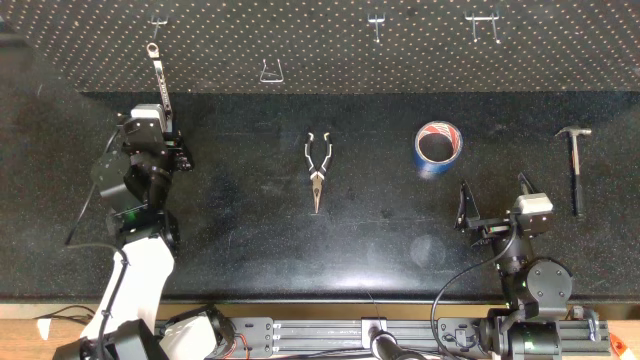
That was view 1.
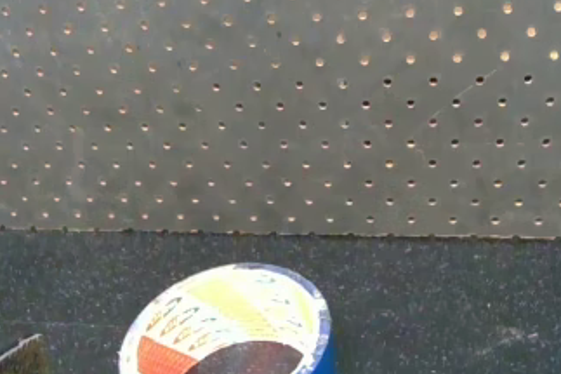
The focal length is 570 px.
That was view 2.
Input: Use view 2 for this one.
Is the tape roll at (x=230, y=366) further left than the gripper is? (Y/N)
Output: Y.
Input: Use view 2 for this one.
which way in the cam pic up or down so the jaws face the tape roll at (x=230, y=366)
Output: Down.
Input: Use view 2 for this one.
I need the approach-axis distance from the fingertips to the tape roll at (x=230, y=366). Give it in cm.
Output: 13 centimeters.
